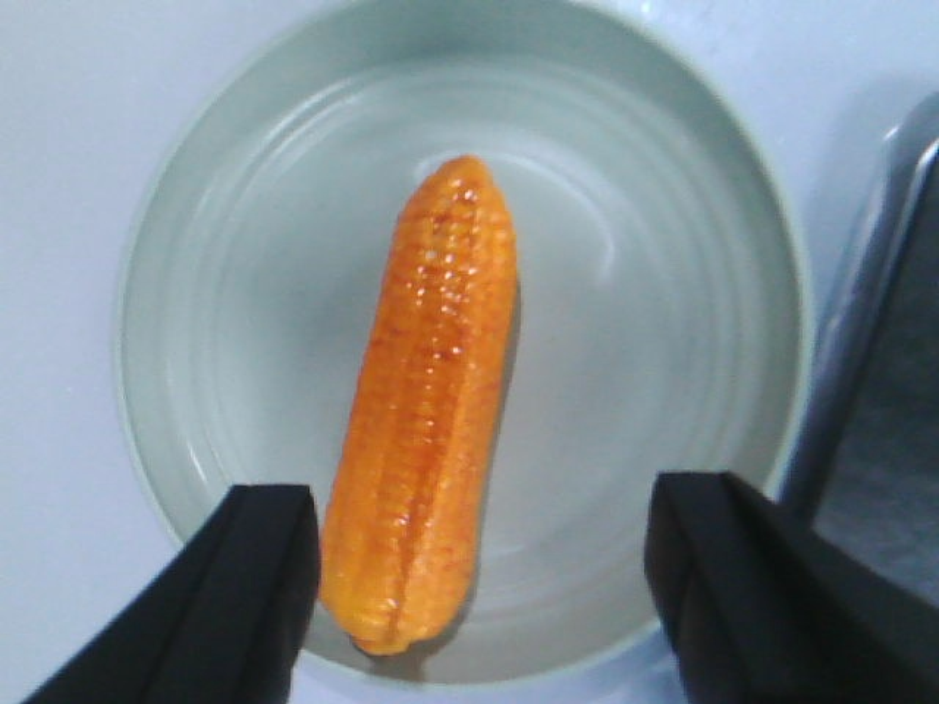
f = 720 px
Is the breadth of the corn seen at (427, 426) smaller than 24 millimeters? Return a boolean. False
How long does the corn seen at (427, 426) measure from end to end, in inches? ~5.4 inches.
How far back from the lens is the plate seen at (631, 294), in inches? ~8.6 inches.
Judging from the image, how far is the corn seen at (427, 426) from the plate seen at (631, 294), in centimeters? ~7.7 centimeters.
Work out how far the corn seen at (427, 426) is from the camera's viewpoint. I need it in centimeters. ~18.9 centimeters.
